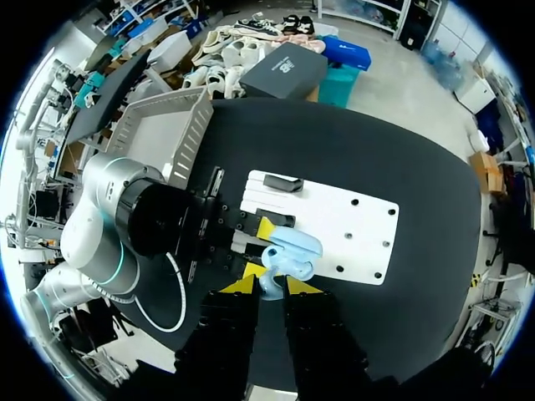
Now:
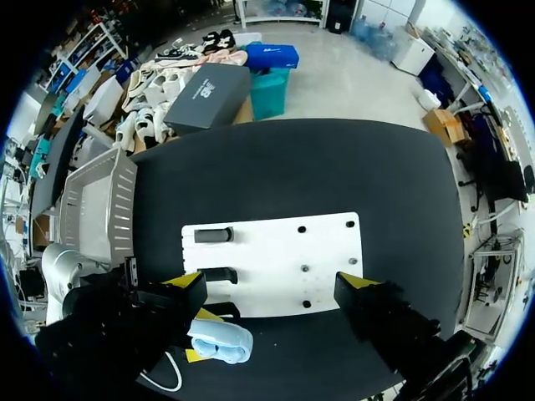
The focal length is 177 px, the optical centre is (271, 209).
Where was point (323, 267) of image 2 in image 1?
[362, 241]
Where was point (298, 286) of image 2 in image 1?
[338, 250]
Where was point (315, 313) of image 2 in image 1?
[342, 280]
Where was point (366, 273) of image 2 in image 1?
[392, 261]
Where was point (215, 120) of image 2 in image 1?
[291, 93]
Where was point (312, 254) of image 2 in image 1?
[357, 226]
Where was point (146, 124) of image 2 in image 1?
[218, 80]
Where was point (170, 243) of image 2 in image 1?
[232, 182]
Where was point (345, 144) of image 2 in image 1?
[402, 148]
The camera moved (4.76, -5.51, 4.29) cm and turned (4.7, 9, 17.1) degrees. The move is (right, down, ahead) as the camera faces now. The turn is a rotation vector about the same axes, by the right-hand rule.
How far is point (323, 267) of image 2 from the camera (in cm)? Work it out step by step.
Match in image 1: (362, 241)
Lens distortion: too large to triangulate
Depth ≈ 25.7 cm
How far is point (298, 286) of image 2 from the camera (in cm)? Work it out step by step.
Match in image 1: (338, 250)
Lens distortion: too large to triangulate
Depth ≈ 25.4 cm
